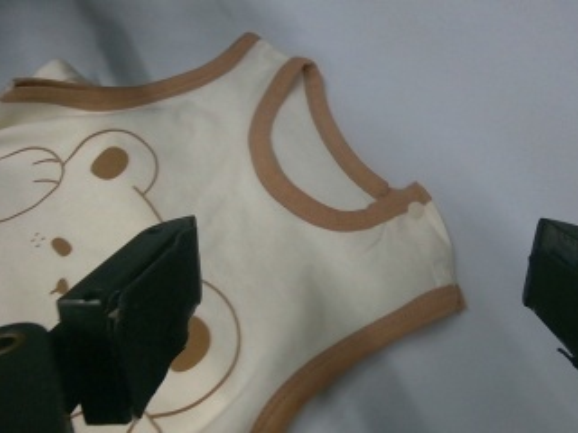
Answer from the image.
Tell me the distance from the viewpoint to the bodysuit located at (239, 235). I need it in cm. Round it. roughly 21 cm
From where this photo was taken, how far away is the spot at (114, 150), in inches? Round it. roughly 9 in
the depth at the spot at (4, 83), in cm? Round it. roughly 28 cm
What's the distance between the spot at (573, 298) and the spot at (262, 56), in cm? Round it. roughly 24 cm
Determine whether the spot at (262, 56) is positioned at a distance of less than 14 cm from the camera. no
